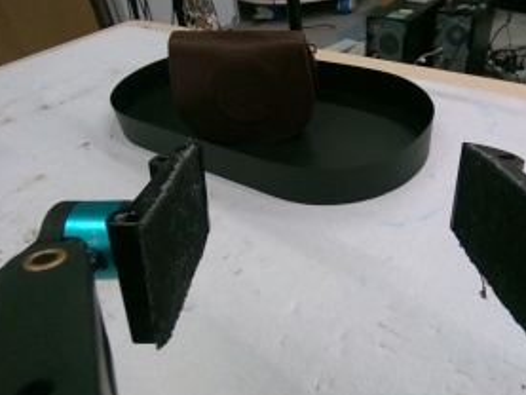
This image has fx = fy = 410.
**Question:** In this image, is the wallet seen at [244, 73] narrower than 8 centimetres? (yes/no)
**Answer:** no

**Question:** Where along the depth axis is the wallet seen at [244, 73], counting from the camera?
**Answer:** 11.6 inches

